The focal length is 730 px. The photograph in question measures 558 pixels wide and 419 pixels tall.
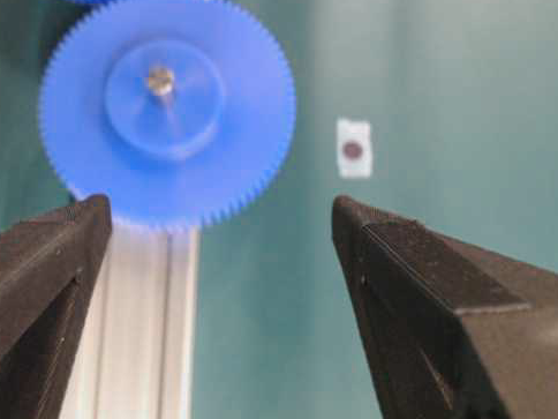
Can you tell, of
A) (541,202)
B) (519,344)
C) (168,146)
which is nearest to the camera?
(519,344)

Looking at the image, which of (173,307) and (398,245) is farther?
(173,307)

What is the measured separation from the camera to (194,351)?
0.366m

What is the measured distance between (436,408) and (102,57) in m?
0.270

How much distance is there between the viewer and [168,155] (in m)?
0.336

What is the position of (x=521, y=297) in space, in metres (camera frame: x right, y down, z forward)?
(0.033, 0.012, 0.101)

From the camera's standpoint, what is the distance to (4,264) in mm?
114

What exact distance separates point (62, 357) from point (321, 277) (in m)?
0.253

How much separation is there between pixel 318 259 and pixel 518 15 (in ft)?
0.621

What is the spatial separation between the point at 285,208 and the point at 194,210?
0.220 feet

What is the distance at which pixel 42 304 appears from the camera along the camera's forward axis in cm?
12.1

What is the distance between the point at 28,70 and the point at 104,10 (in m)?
0.078

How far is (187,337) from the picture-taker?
0.364m

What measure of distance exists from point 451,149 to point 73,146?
0.201 m

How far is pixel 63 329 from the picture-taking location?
13.6 cm

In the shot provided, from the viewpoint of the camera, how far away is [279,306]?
37.5 centimetres

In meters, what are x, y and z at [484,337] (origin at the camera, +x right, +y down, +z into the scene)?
(0.026, 0.016, 0.093)

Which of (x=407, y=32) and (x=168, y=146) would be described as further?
(x=407, y=32)

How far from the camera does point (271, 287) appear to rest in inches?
14.86

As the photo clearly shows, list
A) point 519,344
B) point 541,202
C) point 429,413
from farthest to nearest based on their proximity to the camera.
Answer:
point 541,202 → point 429,413 → point 519,344

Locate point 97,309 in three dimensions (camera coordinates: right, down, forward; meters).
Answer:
(-0.091, 0.050, 0.365)

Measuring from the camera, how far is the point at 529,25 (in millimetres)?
429

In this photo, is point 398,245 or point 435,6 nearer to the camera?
point 398,245
